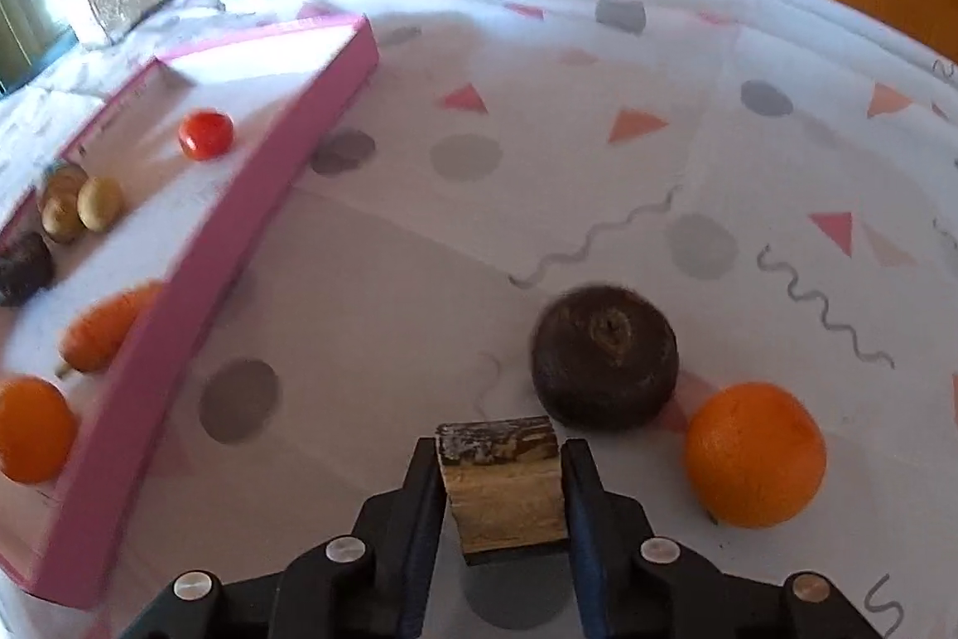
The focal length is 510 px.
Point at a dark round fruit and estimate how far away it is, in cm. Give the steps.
Pixel: (605, 357)
Edges: (530, 358), (679, 358)
Apparent span = 679 - 530 = 149 px
Physical span ≈ 4.2 cm
Distance = focal length × physical span / apparent span = 510 × 4.2 / 149 = 14.4 cm
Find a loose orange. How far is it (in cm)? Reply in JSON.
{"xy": [754, 452], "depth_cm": 10.9}
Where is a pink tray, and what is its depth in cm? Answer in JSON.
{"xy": [239, 237], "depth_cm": 17.6}
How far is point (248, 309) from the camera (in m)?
0.17
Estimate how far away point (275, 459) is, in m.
0.14
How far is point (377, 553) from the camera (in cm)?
7.9
